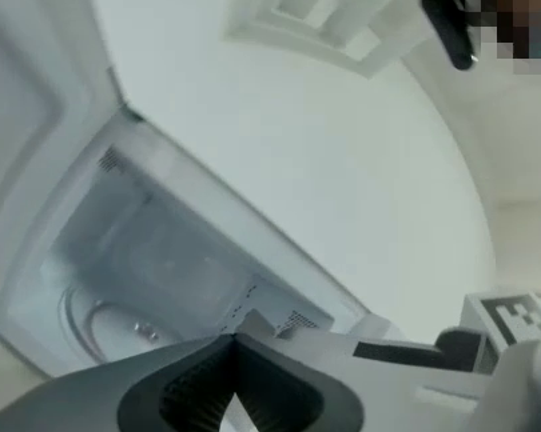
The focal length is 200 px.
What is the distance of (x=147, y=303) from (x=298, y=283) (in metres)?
0.305

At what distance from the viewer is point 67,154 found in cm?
9.6

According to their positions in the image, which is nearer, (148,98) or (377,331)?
(377,331)

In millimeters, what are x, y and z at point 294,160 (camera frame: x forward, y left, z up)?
(628, -76, 172)

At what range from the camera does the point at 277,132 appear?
0.616m

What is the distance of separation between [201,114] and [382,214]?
72.6cm

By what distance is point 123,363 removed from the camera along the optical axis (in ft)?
0.169

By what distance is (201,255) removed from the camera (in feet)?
1.234

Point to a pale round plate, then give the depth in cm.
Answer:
(112, 327), 19.9 cm

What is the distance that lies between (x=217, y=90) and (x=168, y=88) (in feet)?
0.465

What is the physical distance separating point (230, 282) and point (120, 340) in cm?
23.7

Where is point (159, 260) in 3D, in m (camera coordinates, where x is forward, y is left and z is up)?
(0.344, 0.212, -0.084)

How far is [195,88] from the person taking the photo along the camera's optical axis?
0.530 m

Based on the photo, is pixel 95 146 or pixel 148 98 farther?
pixel 148 98

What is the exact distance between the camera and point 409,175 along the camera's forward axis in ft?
2.885

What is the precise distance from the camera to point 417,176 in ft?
2.988

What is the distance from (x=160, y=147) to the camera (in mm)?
143

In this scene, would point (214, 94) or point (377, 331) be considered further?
point (214, 94)
